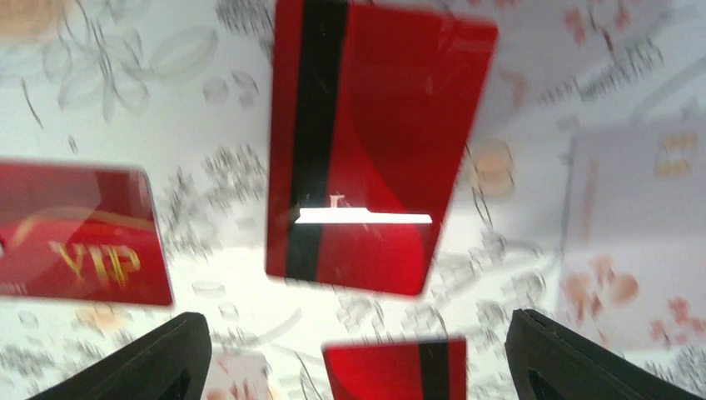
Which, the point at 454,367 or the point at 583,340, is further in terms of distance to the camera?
the point at 454,367

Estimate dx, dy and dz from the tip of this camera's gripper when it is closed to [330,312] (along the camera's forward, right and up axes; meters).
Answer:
(0.032, -0.010, -0.005)

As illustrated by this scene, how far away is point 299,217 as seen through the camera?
11.1 centimetres

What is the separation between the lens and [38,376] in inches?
5.86

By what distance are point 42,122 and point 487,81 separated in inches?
4.87

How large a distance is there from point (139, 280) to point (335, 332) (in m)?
0.071

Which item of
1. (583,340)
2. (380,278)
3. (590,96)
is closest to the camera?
(583,340)

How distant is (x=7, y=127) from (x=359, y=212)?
0.104 meters

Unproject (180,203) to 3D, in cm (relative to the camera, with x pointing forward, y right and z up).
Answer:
(11.0, -5.4, 0.0)

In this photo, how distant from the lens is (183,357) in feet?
0.270

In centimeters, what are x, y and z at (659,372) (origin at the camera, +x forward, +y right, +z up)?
(13.2, 11.4, -6.3)

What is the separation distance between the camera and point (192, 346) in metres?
0.087

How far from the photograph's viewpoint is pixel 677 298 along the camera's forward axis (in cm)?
11.8

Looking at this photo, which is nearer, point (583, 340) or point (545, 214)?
point (583, 340)

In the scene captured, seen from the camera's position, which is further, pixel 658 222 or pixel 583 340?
pixel 658 222

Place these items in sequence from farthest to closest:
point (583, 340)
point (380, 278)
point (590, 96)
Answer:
1. point (380, 278)
2. point (590, 96)
3. point (583, 340)

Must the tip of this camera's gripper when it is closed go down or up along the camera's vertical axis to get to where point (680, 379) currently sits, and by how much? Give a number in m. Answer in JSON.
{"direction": "down", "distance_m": 0.032}

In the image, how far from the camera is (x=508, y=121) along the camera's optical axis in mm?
95

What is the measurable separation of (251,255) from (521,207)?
8.6cm

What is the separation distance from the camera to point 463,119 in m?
0.095

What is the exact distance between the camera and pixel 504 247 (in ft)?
0.368

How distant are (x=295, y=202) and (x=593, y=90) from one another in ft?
0.282

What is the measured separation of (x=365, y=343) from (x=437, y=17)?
10.9cm

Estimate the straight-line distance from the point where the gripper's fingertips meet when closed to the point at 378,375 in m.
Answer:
0.056

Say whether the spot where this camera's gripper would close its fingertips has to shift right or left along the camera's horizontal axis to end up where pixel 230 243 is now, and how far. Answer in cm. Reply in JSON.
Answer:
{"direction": "left", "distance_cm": 4.2}

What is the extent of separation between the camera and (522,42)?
0.284 ft

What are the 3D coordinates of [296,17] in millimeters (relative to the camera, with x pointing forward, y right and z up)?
(86, -14, 45)
